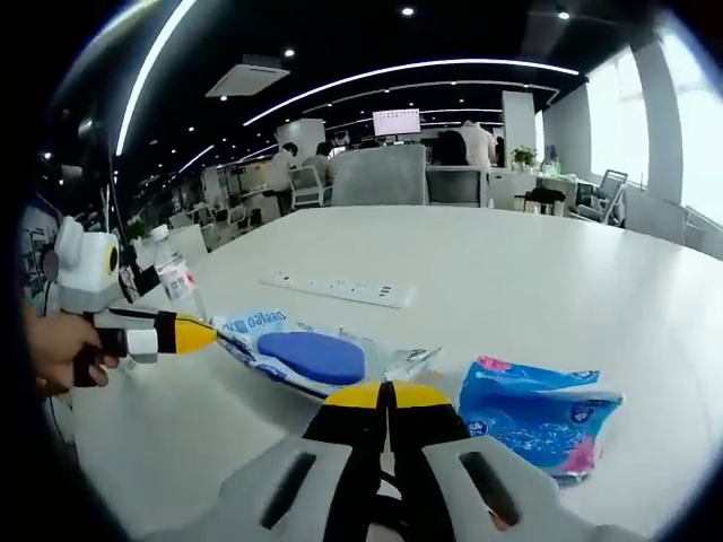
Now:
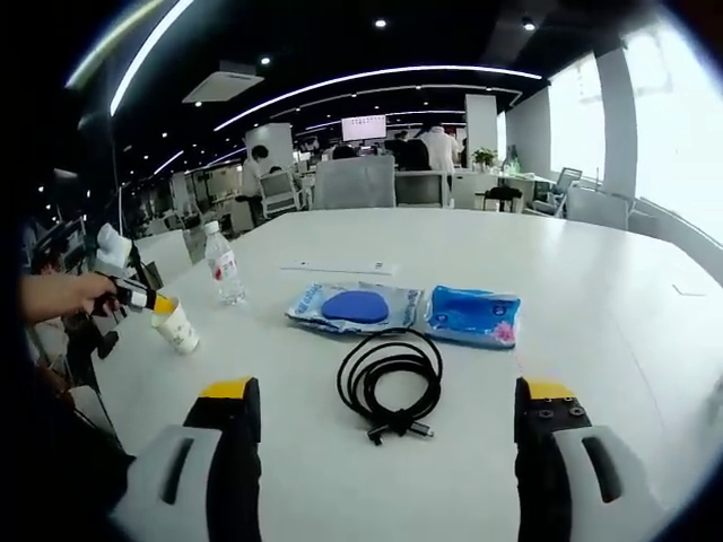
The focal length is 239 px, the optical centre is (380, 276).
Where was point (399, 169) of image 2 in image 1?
[432, 163]
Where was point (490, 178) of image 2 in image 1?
[530, 179]
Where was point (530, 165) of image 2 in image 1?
[571, 166]
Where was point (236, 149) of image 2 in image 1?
[269, 145]
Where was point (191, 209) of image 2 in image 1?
[222, 203]
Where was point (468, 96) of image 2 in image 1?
[504, 93]
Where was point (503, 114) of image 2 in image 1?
[540, 113]
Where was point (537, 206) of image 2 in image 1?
[581, 210]
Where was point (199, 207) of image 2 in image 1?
[230, 200]
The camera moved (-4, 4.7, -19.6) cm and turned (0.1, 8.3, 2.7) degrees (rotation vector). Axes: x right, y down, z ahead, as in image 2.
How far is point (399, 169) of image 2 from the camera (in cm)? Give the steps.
Match in image 1: (432, 163)
Lens distortion: too large to triangulate
Depth by eye ≈ 167.7 cm
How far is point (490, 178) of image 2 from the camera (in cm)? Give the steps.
Match in image 1: (530, 179)
Lens distortion: too large to triangulate
Depth by eye ≈ 286.6 cm
